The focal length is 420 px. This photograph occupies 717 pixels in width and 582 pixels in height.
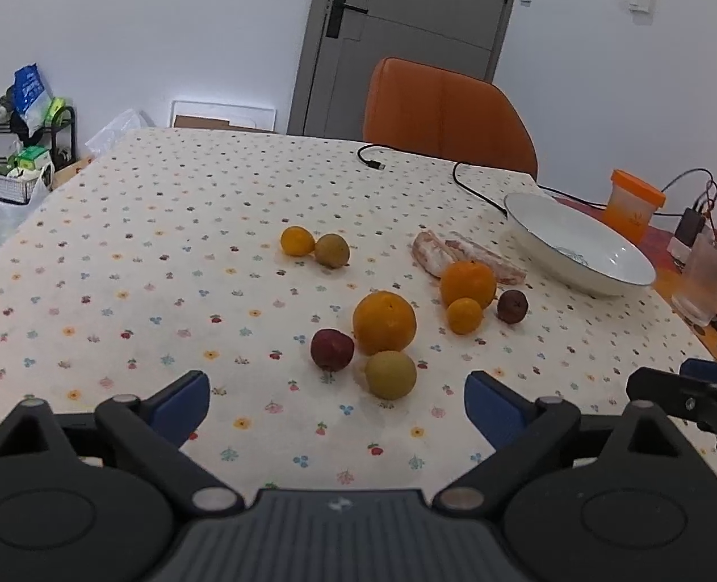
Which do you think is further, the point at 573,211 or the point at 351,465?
the point at 573,211

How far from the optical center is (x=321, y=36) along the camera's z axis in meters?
1.557

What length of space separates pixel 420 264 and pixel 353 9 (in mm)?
1631

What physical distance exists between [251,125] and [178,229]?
5.114ft

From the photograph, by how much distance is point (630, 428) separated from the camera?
75 mm

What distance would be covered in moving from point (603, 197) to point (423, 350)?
1.221m

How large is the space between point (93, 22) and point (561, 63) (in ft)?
6.391

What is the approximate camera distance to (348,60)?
1.640 metres

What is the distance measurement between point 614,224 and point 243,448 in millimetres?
652

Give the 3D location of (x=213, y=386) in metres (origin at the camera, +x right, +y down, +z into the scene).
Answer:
(-0.076, 0.051, 0.212)

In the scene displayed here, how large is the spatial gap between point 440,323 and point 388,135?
516mm

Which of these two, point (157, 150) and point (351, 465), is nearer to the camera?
point (351, 465)

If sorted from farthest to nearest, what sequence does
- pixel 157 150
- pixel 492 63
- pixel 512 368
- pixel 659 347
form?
pixel 492 63, pixel 157 150, pixel 659 347, pixel 512 368

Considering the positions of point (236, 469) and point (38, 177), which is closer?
point (236, 469)

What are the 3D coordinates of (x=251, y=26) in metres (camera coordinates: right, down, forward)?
(-0.443, -1.110, 1.484)

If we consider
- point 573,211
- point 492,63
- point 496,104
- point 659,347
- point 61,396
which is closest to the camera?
point 61,396

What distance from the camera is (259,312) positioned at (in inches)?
10.67

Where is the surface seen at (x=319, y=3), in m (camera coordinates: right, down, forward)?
(-0.152, -1.204, 1.466)

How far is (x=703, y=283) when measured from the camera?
1.344ft

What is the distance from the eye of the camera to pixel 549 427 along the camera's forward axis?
0.271 feet

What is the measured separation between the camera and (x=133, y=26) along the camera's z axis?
4.420 feet

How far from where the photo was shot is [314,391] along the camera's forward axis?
227 mm

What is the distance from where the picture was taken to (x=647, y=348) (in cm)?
34.5
